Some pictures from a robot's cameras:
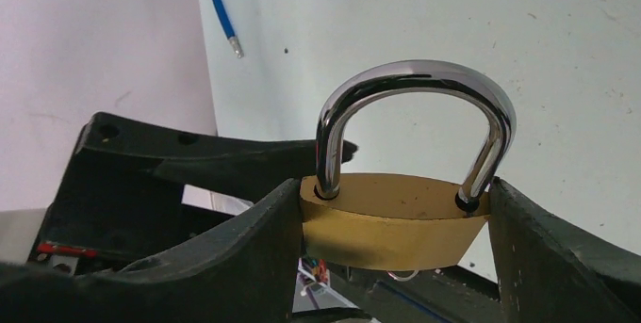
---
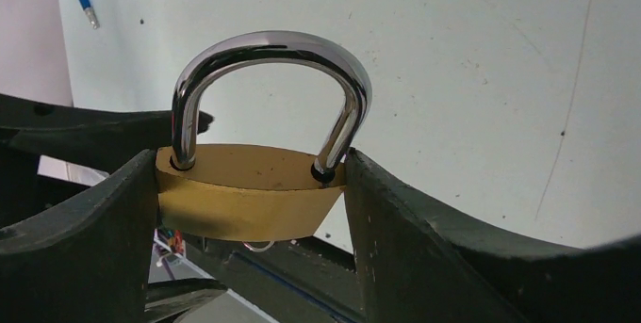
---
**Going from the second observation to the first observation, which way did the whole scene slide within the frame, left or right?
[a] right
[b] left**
a

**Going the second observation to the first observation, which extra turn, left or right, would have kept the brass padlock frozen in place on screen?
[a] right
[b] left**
a

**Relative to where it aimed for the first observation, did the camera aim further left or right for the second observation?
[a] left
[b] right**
b

